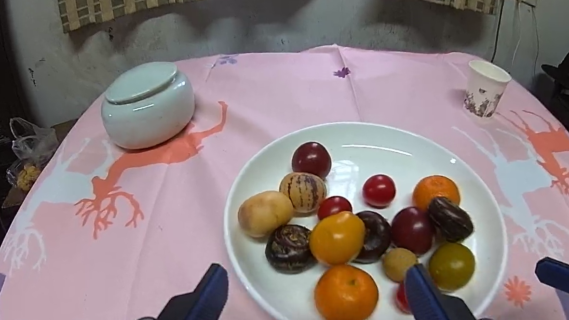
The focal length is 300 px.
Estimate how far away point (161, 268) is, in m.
0.231
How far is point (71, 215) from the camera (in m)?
0.254
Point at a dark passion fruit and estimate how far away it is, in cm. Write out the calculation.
Position in the image: (289, 248)
Endpoints: (284, 225), (293, 273)
Size in pixels = √((293 − 284)² + (273 − 225)²) = 49 px
Actual size ≈ 4.0 cm
Depth = focal length × actual size / size in pixels = 300 × 4.0 / 49 = 24.5 cm
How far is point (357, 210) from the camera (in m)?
0.283
